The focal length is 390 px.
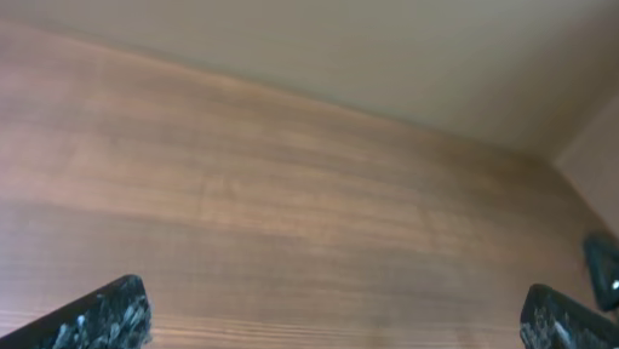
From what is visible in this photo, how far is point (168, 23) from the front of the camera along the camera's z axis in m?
0.715

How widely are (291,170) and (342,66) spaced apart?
0.296 metres

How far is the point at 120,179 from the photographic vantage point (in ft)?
1.671

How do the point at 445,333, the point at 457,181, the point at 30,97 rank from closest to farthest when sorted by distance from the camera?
the point at 445,333 < the point at 30,97 < the point at 457,181

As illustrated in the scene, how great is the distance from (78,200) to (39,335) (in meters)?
0.455

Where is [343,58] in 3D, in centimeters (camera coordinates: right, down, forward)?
(7.1, -23.9, 80.0)

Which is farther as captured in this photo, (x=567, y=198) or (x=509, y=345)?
(x=567, y=198)

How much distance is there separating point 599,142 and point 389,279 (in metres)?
0.829

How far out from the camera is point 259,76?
80.5cm

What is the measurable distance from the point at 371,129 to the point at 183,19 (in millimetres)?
420

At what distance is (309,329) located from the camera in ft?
1.465

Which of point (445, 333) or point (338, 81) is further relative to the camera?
point (338, 81)

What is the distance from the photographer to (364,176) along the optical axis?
699 millimetres

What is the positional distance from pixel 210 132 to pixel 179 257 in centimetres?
24.2

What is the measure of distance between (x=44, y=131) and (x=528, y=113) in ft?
3.310

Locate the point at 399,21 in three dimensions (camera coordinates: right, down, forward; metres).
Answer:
(0.178, -0.305, 0.758)

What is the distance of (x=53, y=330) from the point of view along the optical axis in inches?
2.75

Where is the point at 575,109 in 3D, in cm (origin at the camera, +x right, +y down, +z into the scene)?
(70.3, -17.0, 97.3)

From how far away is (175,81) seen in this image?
27.89 inches

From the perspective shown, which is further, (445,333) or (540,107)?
(540,107)

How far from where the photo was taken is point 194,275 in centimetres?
44.8

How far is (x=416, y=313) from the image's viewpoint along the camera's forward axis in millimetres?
512

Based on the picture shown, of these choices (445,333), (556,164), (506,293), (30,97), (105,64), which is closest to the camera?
(445,333)
